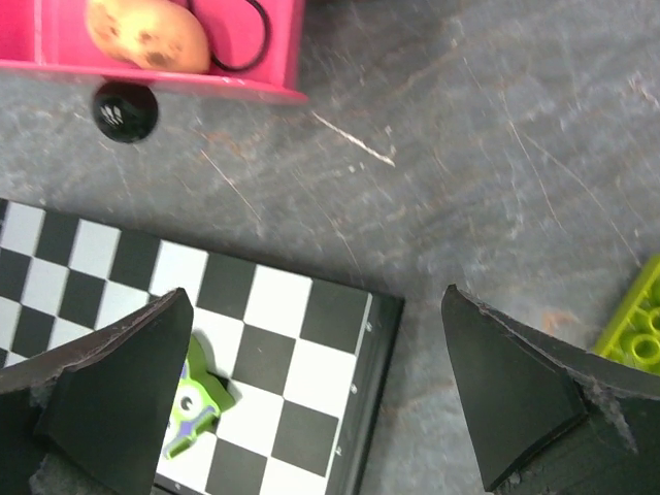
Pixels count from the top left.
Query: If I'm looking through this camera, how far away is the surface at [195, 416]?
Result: 25.1 cm
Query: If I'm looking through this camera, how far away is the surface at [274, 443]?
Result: 25.6 cm
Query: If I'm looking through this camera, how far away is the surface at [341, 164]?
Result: 30.1 cm
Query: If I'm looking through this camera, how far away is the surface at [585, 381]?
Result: 7.4 cm
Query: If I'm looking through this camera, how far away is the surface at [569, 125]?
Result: 26.5 cm
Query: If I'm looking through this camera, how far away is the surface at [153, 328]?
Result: 11.5 cm
